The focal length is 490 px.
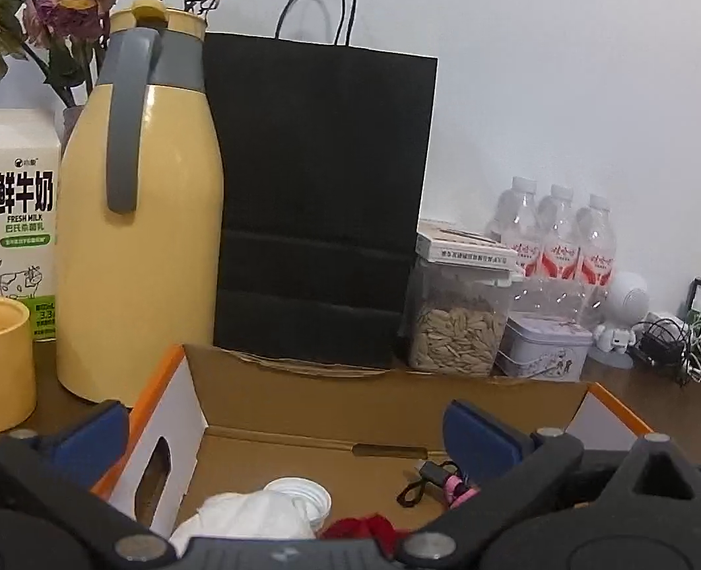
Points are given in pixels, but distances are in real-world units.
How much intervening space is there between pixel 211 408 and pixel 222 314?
0.170 metres

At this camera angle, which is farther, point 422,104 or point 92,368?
point 422,104

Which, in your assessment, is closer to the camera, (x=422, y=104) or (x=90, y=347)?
(x=90, y=347)

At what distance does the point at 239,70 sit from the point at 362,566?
1.570 feet

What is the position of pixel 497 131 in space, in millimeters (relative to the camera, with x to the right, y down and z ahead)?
(195, -197, 603)

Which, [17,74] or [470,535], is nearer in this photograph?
[470,535]

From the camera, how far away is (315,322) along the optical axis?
1.661 ft

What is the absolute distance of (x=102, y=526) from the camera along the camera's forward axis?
60 millimetres

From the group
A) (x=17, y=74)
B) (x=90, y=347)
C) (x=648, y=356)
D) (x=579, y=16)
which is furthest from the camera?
(x=648, y=356)

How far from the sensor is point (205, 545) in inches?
2.31

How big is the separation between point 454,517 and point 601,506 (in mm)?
25

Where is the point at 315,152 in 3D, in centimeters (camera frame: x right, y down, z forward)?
(-3.3, -13.0, 47.3)

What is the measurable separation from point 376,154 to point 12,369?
375mm

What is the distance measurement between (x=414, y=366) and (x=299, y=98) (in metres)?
0.307

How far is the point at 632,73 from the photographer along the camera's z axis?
60.5cm

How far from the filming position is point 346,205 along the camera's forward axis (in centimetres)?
48.5

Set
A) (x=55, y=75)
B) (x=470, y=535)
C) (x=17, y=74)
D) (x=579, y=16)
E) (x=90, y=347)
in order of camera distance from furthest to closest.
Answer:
(x=579, y=16) → (x=17, y=74) → (x=55, y=75) → (x=90, y=347) → (x=470, y=535)

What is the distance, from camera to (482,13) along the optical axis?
1.832 feet

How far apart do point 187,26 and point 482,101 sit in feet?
1.302

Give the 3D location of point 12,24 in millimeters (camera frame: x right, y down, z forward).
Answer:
(-342, -276, 370)

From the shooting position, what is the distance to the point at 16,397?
0.289m

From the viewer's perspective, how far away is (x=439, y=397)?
356mm

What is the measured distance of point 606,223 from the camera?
2.034ft
